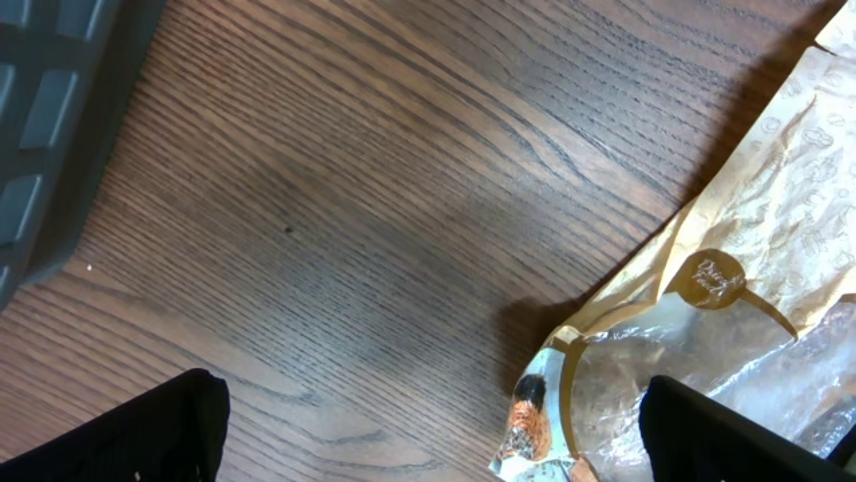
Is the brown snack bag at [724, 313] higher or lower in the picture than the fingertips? higher
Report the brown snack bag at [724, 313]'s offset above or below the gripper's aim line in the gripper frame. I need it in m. 0.021 down
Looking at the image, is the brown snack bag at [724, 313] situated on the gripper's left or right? right
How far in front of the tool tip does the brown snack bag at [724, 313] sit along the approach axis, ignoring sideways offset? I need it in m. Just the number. 0.061
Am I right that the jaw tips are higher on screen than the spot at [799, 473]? yes
